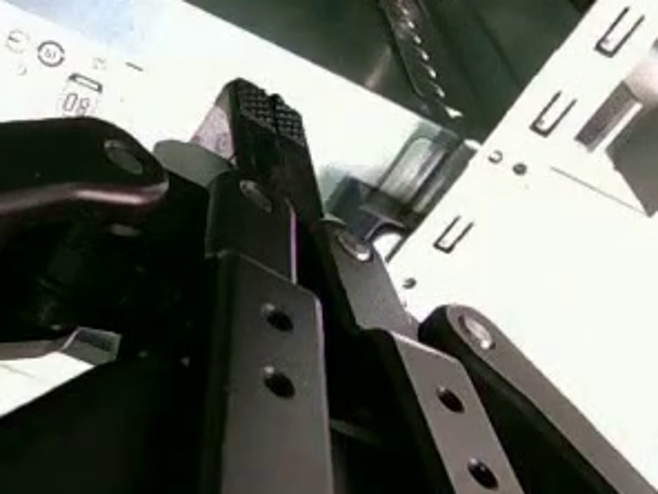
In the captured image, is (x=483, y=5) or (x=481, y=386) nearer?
(x=481, y=386)

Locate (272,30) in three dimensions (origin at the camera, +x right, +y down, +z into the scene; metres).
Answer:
(-0.014, -0.052, 0.210)

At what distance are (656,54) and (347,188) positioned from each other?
0.713ft

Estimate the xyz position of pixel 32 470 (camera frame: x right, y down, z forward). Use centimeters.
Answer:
(-2.5, 1.9, 7.1)

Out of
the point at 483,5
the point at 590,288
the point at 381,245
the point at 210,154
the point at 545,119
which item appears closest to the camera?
the point at 210,154

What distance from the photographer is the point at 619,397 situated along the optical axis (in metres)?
0.517

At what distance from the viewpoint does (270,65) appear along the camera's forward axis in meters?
0.206

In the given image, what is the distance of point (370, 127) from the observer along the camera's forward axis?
0.218 meters

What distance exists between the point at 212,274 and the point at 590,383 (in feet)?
1.454

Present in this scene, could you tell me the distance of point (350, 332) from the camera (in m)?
0.111

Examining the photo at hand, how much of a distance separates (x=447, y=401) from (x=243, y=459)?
3.5 centimetres

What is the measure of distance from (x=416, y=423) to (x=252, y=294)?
0.022 metres

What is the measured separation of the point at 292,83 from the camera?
209 millimetres

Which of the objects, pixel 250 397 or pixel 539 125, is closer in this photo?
pixel 250 397

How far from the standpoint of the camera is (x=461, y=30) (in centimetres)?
28.0

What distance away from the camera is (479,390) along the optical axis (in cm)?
11.6

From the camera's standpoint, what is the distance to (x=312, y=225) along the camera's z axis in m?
0.131

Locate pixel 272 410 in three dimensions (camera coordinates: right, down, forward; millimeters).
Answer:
(-5, 15, 81)

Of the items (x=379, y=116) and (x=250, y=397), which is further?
(x=379, y=116)

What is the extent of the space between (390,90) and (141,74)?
2.43 inches

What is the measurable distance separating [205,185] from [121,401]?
50 mm

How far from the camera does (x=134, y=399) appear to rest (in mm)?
85

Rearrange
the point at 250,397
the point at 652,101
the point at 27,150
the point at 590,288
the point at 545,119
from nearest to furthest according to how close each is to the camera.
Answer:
the point at 250,397, the point at 27,150, the point at 545,119, the point at 652,101, the point at 590,288
